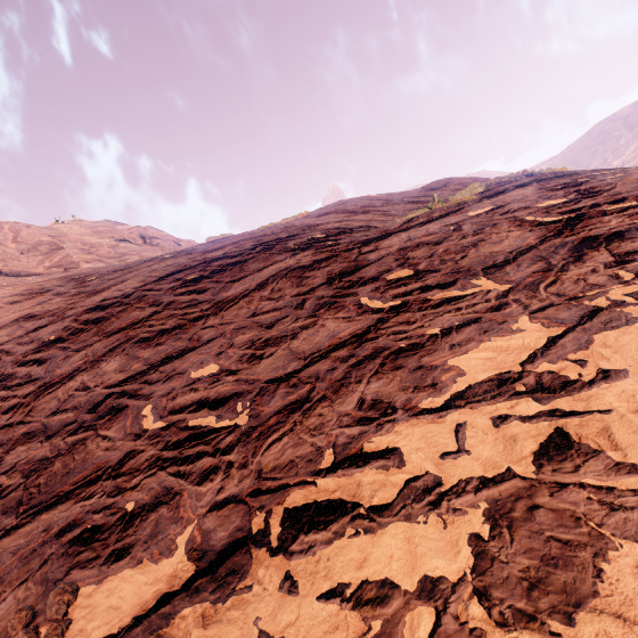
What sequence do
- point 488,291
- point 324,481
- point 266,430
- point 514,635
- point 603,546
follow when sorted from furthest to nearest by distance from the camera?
1. point 488,291
2. point 266,430
3. point 324,481
4. point 603,546
5. point 514,635

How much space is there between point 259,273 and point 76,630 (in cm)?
573

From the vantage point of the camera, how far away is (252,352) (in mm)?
4725

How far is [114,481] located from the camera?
11.1 ft

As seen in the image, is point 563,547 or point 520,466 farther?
point 520,466

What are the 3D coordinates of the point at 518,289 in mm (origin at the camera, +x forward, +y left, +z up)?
(3726, -2055, 304)

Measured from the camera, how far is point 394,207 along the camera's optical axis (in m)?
12.0

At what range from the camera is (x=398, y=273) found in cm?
538

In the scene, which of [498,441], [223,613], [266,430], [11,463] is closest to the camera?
[223,613]

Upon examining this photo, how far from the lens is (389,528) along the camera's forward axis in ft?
5.95

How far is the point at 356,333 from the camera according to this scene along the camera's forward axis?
165 inches

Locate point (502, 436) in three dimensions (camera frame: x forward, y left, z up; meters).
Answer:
(2.11, -1.05, -0.67)

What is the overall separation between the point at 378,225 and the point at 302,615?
9341 mm

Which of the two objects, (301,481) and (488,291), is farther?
(488,291)

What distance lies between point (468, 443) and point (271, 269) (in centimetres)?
564

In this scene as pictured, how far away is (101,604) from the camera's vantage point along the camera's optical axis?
2.24m

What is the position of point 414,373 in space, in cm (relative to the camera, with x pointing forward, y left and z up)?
(308, -80, -45)

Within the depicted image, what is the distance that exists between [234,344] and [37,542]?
9.07 feet

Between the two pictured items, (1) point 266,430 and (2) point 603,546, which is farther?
(1) point 266,430

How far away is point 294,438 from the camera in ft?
9.56

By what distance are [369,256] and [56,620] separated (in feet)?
18.1

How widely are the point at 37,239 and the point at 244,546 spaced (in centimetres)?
2930

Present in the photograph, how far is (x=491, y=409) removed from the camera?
7.73 ft
